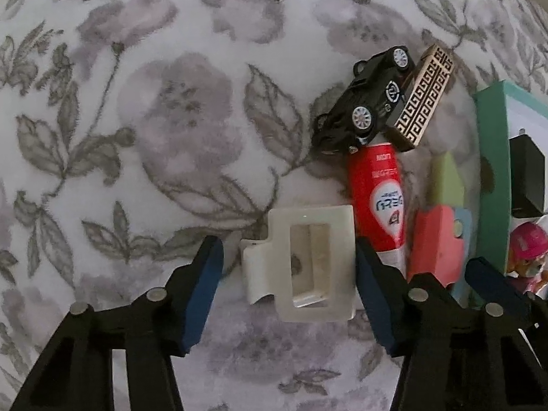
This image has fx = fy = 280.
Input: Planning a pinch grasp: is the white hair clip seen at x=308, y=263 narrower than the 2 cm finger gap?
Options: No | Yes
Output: No
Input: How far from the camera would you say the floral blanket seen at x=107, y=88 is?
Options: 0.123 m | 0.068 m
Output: 0.123 m
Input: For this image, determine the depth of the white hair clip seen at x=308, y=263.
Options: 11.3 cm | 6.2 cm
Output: 11.3 cm
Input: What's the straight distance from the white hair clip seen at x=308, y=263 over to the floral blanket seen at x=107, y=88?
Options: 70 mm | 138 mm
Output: 138 mm
